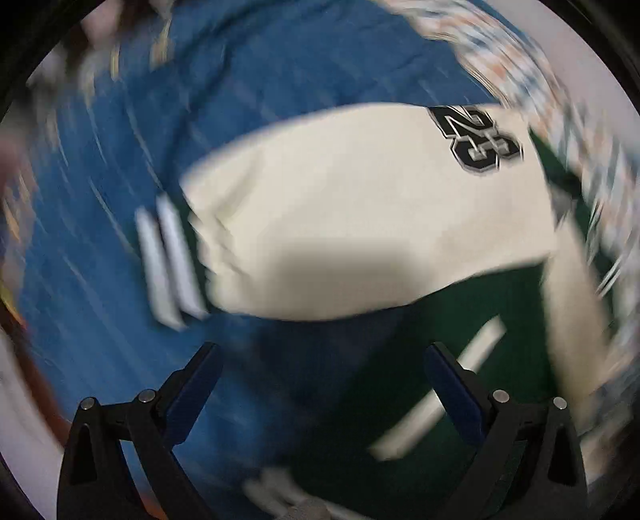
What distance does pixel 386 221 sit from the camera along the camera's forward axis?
0.626 feet

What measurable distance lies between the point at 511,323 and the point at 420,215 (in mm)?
160

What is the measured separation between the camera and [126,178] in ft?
0.516

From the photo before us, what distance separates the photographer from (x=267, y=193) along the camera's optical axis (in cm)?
17.6

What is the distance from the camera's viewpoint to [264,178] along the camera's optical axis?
6.93 inches

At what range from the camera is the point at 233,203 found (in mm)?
170

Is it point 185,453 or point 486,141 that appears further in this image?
point 486,141

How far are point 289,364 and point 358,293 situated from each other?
7.3cm

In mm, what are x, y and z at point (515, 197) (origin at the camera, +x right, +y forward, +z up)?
(221, 205, 84)

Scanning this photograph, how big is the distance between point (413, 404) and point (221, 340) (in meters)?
0.161

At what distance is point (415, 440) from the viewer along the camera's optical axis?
0.547 feet

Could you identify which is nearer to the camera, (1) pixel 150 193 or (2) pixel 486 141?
(1) pixel 150 193

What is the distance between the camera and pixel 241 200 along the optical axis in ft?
0.562

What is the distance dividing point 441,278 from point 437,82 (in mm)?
251

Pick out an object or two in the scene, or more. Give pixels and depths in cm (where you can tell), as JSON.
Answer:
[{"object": "blue striped bedcover", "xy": [248, 80], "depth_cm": 18.2}, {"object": "green jacket", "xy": [460, 360]}]

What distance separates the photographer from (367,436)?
162 millimetres

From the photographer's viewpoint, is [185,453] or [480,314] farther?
[480,314]

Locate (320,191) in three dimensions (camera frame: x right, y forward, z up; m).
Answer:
(-0.001, 0.183, 0.062)
